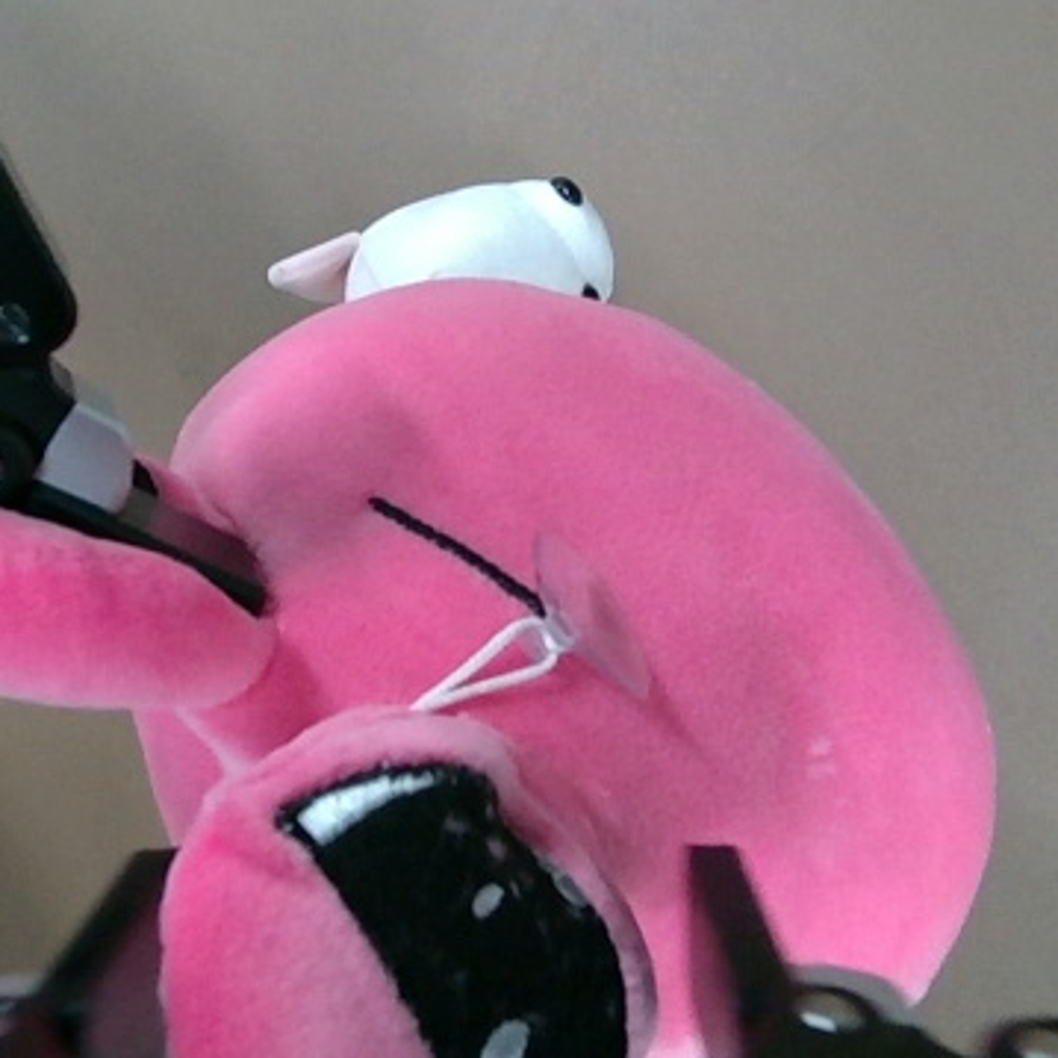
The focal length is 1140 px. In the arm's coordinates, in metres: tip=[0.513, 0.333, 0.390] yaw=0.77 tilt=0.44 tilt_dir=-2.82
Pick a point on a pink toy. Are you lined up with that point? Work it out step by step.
Pink toy: pixel (428, 976)
Where the gripper would land: (435, 888)
Offset right in the picture ≈ 0.013 m
Offset up in the picture ≈ -0.001 m
Picture right, in the arm's axes = (cos(yaw), sin(yaw)) = (cos(0.77), sin(0.77)) = (0.718, 0.696)
Picture up, in the arm's axes = (-sin(yaw), cos(yaw)) = (-0.696, 0.718)
Move = offset right × picture right + offset up × picture up = 0.013 × (0.718, 0.696) + (-0.001) × (-0.696, 0.718) = (0.010, 0.008) m
New position = tip + move = (0.513, 0.333) + (0.010, 0.008) = (0.523, 0.341) m
Distance to move = √(0.010² + 0.008²) = 0.013 m
Lined up (within 0.02 m)? 0.013 < 0.02, so yes
